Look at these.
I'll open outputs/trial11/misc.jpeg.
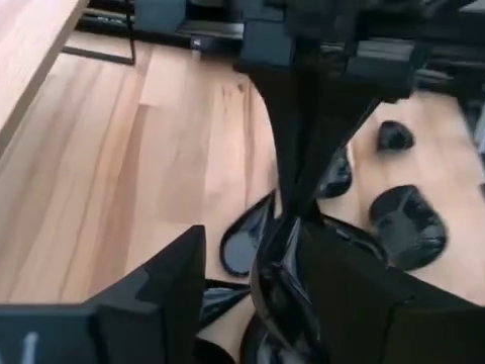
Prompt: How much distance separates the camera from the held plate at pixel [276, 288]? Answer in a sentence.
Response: From the lens, the held plate at pixel [276, 288] is about 5.6 in away.

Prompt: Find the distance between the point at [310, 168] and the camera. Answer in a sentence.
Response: The point at [310, 168] lies at roughly 5.9 in from the camera.

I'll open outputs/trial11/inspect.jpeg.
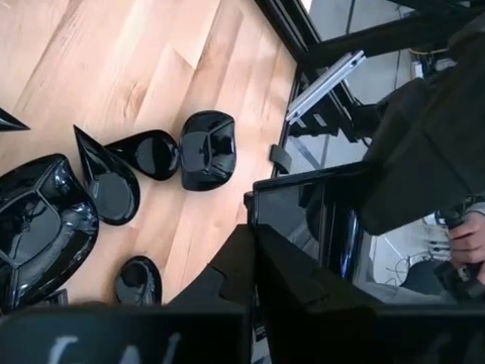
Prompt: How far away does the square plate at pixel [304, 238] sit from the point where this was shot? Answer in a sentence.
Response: Along the camera's viewing axis, the square plate at pixel [304, 238] is 5.0 in out.

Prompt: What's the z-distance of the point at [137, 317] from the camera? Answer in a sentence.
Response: The z-distance from the camera to the point at [137, 317] is 1.3 in.

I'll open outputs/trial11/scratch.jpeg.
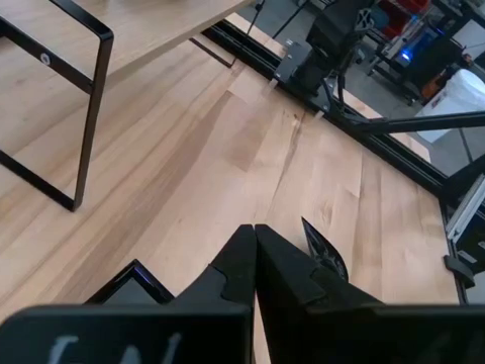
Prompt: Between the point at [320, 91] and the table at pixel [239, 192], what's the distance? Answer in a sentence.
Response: From the point at [320, 91] to the table at pixel [239, 192] it is 13.3 in.

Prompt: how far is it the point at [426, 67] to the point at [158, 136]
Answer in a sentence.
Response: The vector from the point at [426, 67] to the point at [158, 136] has a length of 156.2 in.

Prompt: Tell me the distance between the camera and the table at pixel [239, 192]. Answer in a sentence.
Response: From the lens, the table at pixel [239, 192] is about 16.3 in away.

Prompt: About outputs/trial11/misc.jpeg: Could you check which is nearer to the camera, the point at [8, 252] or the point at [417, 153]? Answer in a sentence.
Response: Of the point at [8, 252] and the point at [417, 153], the one in front from the camera's view is the point at [8, 252].

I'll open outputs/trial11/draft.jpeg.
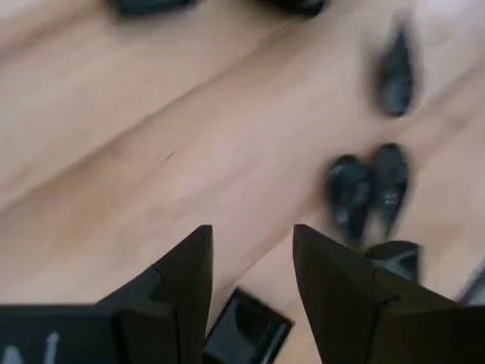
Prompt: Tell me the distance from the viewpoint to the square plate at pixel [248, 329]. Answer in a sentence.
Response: The z-distance from the camera to the square plate at pixel [248, 329] is 9.7 in.

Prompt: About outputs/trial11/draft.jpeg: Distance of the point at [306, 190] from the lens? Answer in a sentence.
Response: The point at [306, 190] has a depth from the camera of 11.1 in.

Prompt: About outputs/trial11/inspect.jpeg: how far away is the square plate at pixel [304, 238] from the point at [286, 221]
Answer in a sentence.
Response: The distance of the point at [286, 221] from the square plate at pixel [304, 238] is about 0.5 in.

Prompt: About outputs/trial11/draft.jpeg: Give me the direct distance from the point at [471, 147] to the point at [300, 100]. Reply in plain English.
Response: Straight-line distance, the point at [471, 147] to the point at [300, 100]: 9.2 in.

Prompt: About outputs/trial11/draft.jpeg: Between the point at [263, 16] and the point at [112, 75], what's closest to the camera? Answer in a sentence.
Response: Of the point at [263, 16] and the point at [112, 75], the one in front from the camera's view is the point at [112, 75].

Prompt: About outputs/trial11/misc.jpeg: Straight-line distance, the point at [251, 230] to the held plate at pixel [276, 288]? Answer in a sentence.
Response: The direct distance between the point at [251, 230] and the held plate at pixel [276, 288] works out to 7.4 in.

